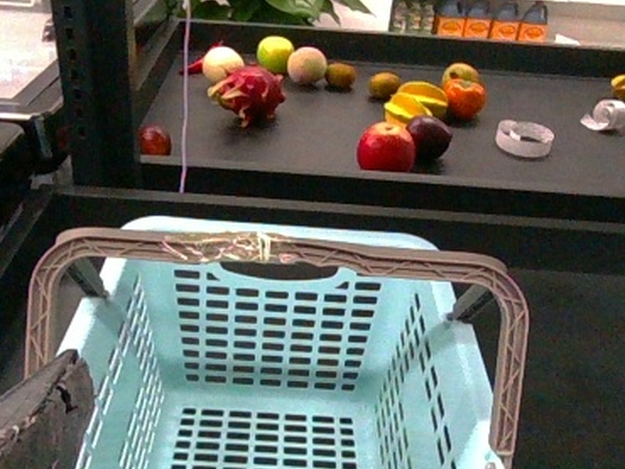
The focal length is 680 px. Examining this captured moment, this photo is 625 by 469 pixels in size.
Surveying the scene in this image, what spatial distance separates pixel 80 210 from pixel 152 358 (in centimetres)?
31.6

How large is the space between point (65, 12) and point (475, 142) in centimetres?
78.7

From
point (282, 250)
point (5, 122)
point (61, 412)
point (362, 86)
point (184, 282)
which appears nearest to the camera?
point (61, 412)

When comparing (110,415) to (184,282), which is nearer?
(110,415)

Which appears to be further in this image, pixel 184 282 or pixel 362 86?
pixel 362 86

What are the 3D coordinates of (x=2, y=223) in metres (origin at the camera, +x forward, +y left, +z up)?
(0.799, 0.373, 0.013)

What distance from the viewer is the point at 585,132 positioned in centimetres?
137.3

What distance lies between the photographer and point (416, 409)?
0.55 meters

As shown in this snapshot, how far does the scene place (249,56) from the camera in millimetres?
1585

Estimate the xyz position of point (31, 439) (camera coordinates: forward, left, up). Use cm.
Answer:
(8.1, 3.5, -2.5)

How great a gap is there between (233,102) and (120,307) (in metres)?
0.76

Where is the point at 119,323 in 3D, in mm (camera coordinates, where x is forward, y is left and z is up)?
(532, 154, -71)

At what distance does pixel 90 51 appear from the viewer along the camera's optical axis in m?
0.81

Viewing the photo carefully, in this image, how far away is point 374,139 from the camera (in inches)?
44.46

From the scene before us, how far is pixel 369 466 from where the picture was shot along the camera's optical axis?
63.6 cm

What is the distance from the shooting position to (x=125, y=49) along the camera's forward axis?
0.84 metres

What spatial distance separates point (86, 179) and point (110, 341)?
1.477ft

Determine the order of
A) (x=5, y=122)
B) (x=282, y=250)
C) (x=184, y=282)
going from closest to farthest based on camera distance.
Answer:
(x=282, y=250), (x=184, y=282), (x=5, y=122)

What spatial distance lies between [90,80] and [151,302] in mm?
338

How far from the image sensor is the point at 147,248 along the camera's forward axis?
0.38m

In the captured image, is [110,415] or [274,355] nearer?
[110,415]

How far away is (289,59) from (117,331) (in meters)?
1.05

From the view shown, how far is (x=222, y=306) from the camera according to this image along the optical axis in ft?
2.11
